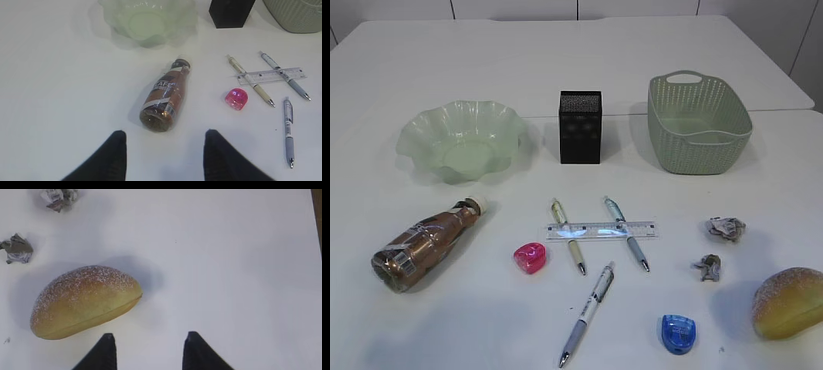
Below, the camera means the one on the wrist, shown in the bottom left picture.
Q1. am i left of the bread at x=84, y=301
Answer yes or no.
A1. no

Q2. What forward advance puts the fingertips level with the bread at x=84, y=301? I need it in cm.
A2. 12.3

